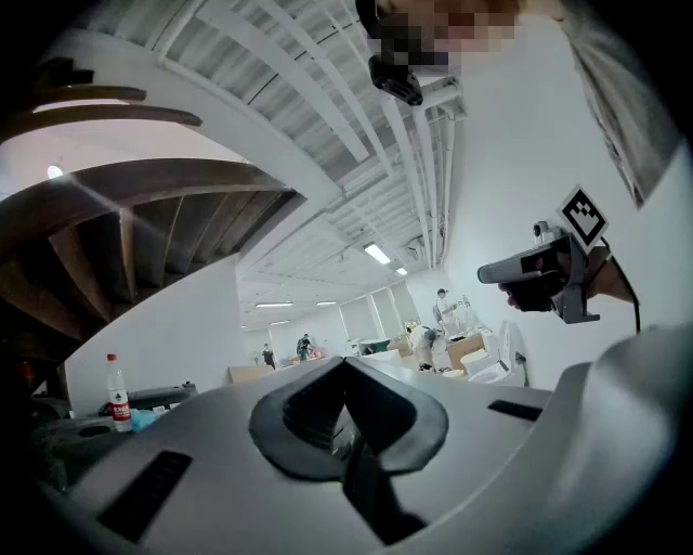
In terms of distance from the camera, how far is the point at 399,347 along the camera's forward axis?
4.77 m

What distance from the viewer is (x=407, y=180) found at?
1.72m

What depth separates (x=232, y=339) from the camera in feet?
5.01

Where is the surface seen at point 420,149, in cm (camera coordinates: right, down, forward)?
(62.1, -108.0, 107.1)

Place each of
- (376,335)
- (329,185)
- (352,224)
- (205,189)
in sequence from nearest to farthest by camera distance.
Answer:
1. (205,189)
2. (329,185)
3. (352,224)
4. (376,335)

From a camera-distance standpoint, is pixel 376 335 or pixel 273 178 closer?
pixel 273 178

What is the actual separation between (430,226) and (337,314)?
4.16 metres

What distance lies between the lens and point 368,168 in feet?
4.03

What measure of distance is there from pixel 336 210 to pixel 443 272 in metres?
4.53

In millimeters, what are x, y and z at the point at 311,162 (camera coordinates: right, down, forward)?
(-236, -819, 984)

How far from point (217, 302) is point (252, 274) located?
4.105 feet

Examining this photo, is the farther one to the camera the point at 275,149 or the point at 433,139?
the point at 433,139

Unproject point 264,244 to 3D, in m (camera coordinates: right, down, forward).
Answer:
(-0.911, -0.402, 1.725)

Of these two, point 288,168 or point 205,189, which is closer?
point 205,189

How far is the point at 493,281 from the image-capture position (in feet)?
0.46

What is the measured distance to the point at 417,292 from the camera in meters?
5.03

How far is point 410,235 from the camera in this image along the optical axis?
3274 millimetres

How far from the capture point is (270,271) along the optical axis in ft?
9.69

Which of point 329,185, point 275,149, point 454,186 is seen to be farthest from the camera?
point 454,186

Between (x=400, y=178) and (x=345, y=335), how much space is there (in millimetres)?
4855

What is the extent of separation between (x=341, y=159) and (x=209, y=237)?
133.5cm

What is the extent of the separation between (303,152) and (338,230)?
140.1cm

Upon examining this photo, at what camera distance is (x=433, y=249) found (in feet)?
11.06
